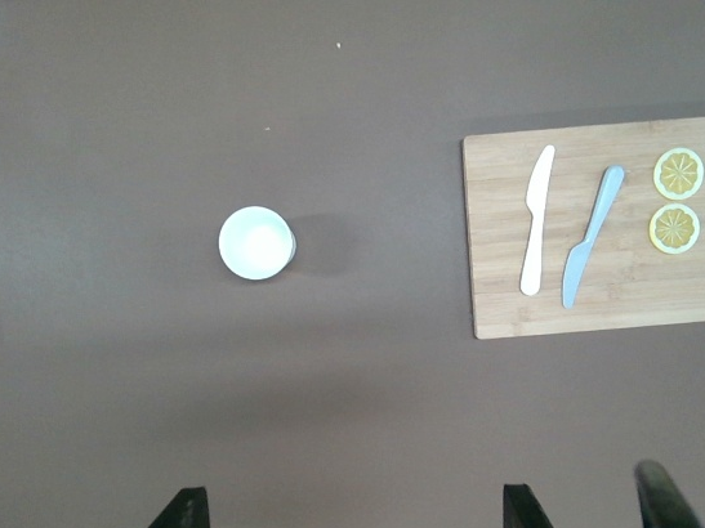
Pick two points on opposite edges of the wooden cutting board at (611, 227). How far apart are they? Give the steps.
Actual span ≈ 23.9 cm
Endpoints: (603, 125), (619, 327)
Apparent span = √((619 − 603)² + (327 − 125)²) = 203 px
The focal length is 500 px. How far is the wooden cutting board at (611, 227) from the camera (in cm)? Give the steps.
Distance from the camera = focal length × actual span ÷ apparent span = 500 × 23.9 ÷ 203 = 58.9 cm
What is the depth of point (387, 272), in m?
0.602
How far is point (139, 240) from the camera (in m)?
0.600
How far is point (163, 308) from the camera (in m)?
0.609
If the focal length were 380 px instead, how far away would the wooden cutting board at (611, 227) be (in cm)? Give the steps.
Distance from the camera = focal length × actual span ÷ apparent span = 380 × 23.9 ÷ 203 = 44.7 cm
